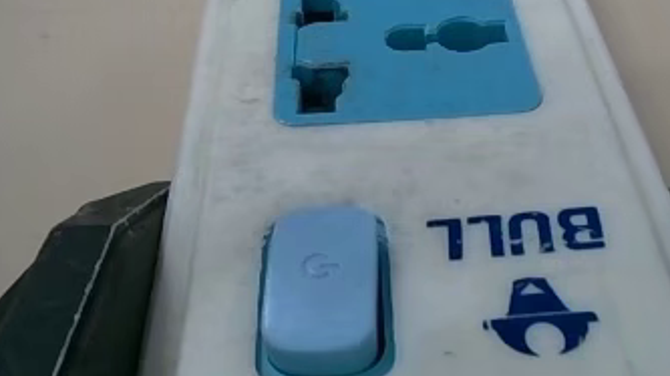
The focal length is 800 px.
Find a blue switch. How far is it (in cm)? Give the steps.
Position in the image: (322, 326)
Endpoints: (262, 294), (385, 294)
Size in pixels = 385 - 262 = 123 px
True size ≈ 1.1 cm
Distance = focal length * true size / size in pixels = 800 * 1.1 / 123 = 7.2 cm
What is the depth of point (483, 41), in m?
0.106
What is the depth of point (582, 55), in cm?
9.8
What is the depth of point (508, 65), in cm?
9.7
